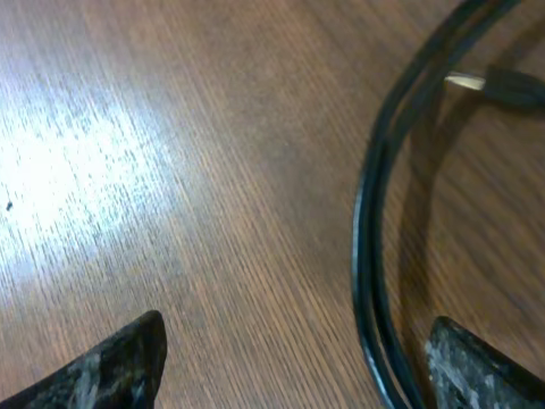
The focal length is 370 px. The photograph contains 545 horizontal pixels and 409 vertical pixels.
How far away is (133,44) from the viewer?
7.69 inches

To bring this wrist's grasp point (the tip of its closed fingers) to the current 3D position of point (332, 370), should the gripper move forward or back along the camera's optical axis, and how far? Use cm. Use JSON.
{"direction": "forward", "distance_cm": 3.7}

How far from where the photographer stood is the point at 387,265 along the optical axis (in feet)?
0.438

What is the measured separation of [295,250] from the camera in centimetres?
14.6

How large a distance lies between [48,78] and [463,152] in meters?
0.214

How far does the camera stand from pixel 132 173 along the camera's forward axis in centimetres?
17.8

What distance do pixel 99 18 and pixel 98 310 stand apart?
0.155 metres

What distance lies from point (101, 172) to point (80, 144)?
2.2 cm

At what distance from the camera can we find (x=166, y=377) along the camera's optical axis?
5.95 inches

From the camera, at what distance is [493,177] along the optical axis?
0.128 meters

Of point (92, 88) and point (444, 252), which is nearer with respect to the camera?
point (444, 252)

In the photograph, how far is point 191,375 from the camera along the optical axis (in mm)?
148

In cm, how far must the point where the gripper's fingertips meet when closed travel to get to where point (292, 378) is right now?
5.1

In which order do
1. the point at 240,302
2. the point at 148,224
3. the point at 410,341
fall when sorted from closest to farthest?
the point at 410,341 → the point at 240,302 → the point at 148,224

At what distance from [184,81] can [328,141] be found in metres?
0.079

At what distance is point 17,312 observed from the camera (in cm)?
18.1

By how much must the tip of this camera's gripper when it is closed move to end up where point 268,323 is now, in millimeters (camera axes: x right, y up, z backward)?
(-8, -11, -48)

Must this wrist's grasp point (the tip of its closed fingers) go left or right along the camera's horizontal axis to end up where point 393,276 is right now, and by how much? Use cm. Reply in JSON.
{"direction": "right", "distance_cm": 3.7}

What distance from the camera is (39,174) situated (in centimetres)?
19.6

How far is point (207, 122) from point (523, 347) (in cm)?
15.2

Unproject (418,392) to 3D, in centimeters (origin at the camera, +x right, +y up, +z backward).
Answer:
(5.0, -6.4, -12.1)

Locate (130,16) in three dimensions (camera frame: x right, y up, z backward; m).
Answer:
(-0.075, 0.100, -0.201)

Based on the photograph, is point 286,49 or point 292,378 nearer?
point 292,378

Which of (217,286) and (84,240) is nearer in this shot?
(217,286)

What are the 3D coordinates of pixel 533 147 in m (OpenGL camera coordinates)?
(0.095, 0.021, -0.126)

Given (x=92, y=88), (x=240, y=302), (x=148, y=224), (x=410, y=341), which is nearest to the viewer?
(x=410, y=341)

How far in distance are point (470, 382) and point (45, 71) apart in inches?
9.53
